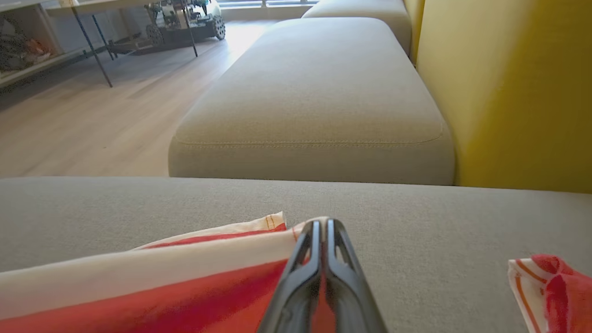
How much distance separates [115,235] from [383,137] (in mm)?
430

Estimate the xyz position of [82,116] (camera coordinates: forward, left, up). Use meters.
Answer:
(1.699, 1.184, 0.273)

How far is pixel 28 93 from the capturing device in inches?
84.32

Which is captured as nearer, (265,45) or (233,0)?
(265,45)

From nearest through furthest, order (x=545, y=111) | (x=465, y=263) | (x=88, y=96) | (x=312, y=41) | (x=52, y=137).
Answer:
(x=465, y=263), (x=545, y=111), (x=312, y=41), (x=52, y=137), (x=88, y=96)

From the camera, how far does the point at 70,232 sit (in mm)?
317

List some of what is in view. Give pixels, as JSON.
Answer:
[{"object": "garment", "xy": [122, 297]}]

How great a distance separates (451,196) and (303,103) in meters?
0.373

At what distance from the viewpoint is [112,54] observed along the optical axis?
2.695 metres

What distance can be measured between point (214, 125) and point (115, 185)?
0.753 feet

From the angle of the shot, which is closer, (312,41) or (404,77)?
(404,77)

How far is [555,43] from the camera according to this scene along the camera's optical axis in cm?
34.8

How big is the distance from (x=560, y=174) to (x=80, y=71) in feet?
10.079

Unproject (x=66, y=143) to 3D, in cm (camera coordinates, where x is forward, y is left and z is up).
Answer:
(144.5, 109.5, 10.6)

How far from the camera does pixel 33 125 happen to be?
5.493ft

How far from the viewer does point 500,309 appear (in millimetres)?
189

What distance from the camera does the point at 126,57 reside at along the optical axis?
268.8 cm

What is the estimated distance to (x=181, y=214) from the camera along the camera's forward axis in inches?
12.74
